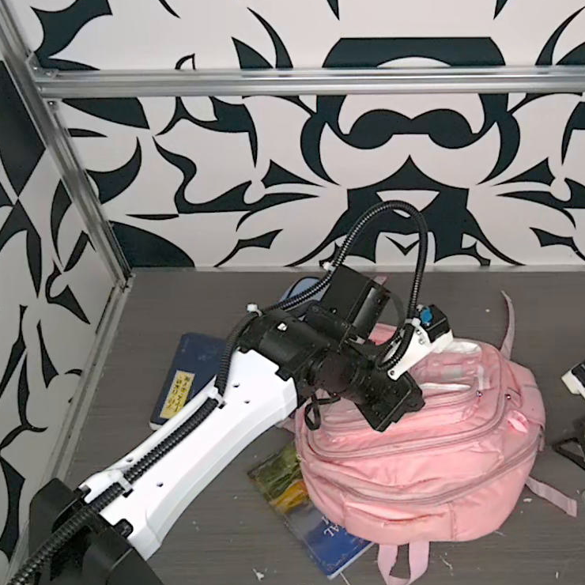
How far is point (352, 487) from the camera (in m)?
0.745
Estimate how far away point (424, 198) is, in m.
1.155
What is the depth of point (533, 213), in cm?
118.9
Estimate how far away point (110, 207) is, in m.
1.164
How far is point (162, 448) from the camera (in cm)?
45.6
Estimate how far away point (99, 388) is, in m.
1.089
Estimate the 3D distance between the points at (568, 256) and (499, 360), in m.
0.378
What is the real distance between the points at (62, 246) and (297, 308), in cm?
68.1
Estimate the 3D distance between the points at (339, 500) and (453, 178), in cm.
65.2
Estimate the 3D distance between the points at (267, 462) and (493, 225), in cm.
64.4
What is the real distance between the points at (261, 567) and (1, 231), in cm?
63.5
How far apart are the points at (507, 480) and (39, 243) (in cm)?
84.7
